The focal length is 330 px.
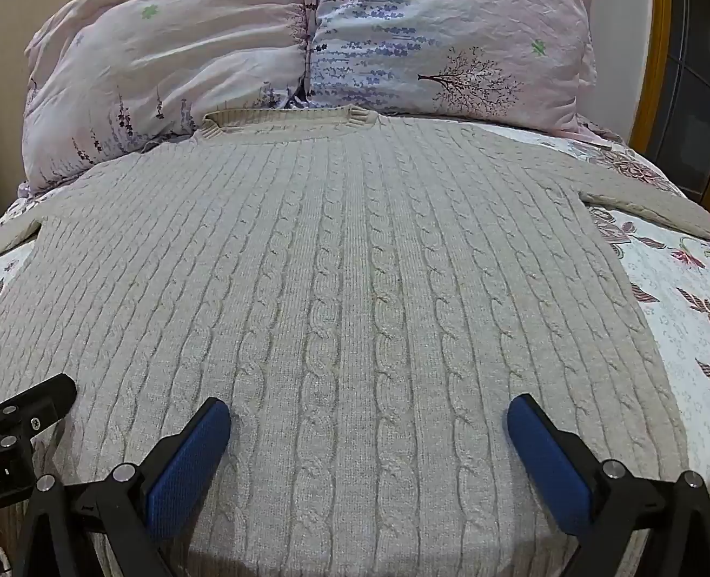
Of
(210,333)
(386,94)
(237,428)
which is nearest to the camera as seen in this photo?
(237,428)

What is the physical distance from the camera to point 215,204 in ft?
0.734

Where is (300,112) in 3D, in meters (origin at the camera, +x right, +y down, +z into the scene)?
(-0.070, -0.220, 0.372)

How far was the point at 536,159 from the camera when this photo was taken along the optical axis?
286 millimetres

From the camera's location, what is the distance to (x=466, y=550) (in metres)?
0.072

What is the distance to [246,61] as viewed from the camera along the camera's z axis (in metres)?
0.334

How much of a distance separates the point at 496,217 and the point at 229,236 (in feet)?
0.547

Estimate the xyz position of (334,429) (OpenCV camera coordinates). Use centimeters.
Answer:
(-0.7, 4.7, 10.4)

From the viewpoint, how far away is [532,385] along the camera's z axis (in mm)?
111

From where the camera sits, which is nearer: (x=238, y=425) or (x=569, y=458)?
(x=569, y=458)

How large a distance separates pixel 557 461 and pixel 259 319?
123 millimetres

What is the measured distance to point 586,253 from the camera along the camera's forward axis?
0.166 metres

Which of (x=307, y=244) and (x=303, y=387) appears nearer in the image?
(x=303, y=387)

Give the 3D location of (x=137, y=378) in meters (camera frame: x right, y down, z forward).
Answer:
(-0.093, 0.037, 0.116)

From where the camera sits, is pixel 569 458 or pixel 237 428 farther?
pixel 237 428

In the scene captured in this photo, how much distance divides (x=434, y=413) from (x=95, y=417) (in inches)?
5.40

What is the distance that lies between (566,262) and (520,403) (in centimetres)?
10.7

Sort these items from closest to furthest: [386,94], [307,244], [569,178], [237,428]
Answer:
[237,428]
[307,244]
[569,178]
[386,94]

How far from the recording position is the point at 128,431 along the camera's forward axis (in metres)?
0.097

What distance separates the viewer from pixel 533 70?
0.329 meters

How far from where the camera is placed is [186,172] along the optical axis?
0.282m

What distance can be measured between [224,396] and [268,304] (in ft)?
0.156
